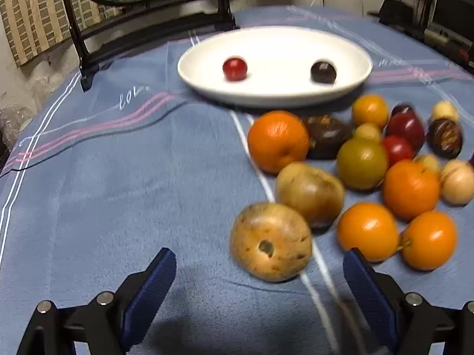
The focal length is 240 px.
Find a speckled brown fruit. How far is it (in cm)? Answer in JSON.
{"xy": [270, 237], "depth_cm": 11.7}
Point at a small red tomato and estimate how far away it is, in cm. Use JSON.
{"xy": [235, 69], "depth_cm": 26.3}
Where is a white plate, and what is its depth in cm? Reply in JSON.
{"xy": [278, 55], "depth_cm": 33.1}
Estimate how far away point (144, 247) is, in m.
0.147
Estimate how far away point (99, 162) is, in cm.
20.4
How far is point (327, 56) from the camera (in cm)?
31.9
